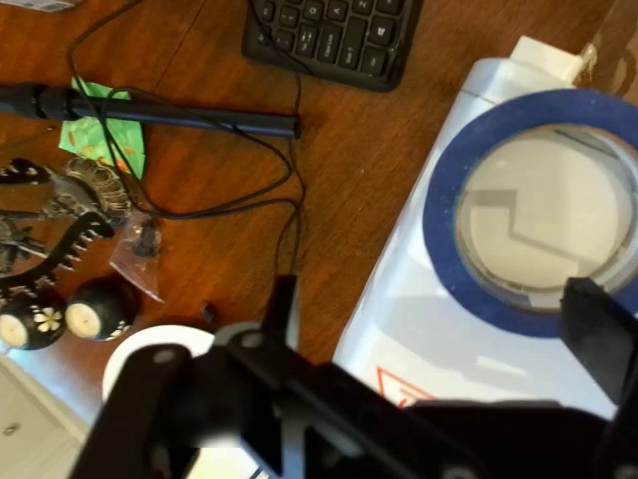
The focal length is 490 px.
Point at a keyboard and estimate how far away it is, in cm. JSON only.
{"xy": [345, 37], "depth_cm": 39.5}
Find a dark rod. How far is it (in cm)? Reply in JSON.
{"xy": [38, 102], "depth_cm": 44.9}
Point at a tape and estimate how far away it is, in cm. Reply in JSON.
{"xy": [635, 278], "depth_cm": 21.0}
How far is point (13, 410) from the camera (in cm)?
196.5
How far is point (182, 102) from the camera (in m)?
0.461
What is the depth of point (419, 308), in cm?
26.7
